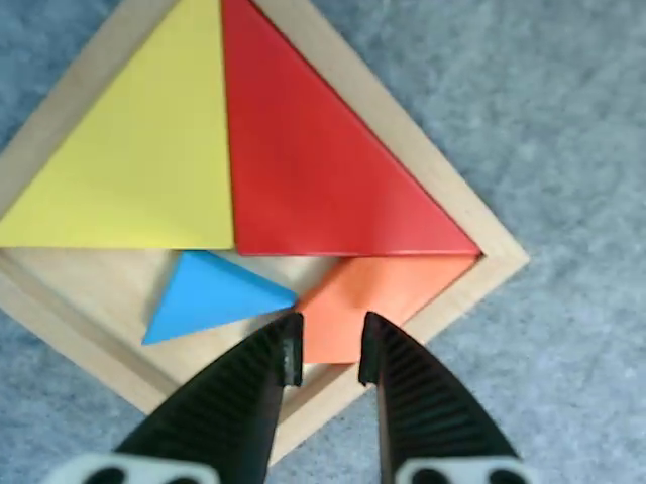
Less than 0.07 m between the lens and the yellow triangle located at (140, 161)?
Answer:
No.
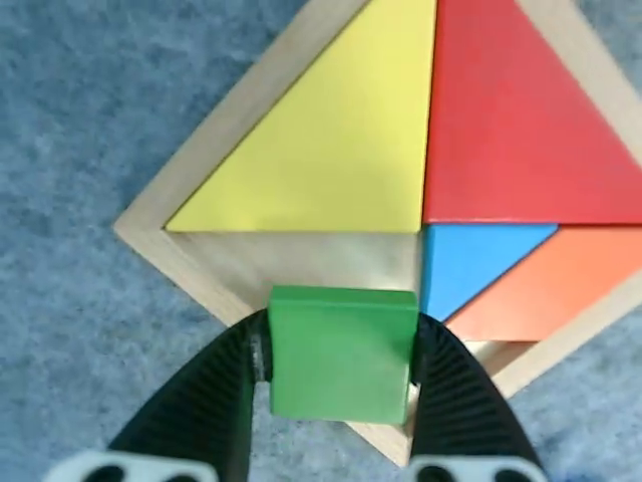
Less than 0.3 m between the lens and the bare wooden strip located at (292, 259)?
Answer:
Yes.
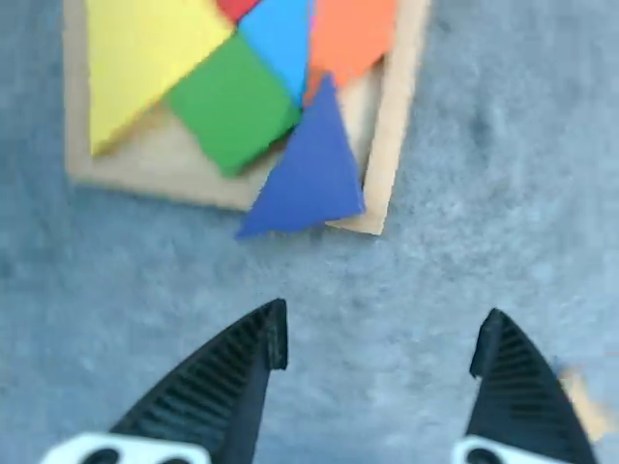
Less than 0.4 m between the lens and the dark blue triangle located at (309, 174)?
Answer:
Yes.
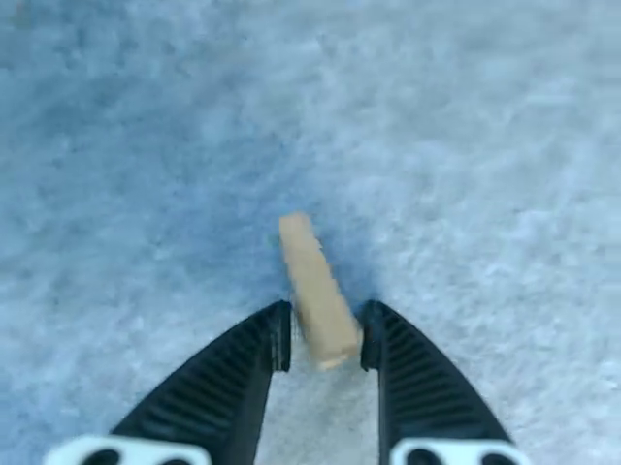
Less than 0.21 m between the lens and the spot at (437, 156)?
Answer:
Yes.
